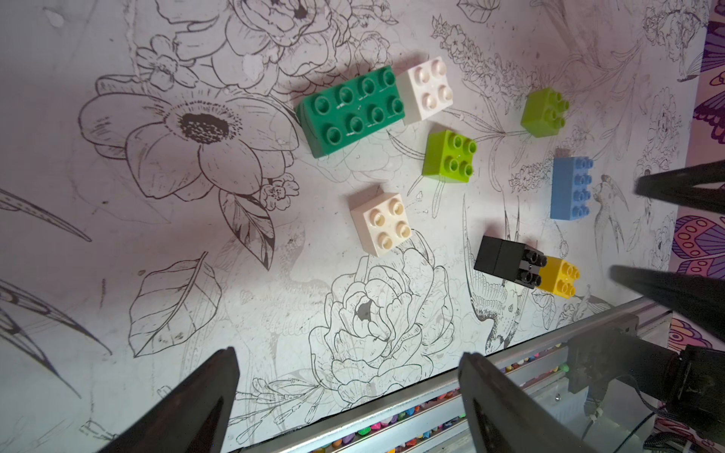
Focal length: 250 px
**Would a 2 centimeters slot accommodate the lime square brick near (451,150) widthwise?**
no

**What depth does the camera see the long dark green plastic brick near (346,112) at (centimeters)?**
around 15.0 centimeters

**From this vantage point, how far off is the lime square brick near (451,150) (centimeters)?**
around 18.9 centimeters

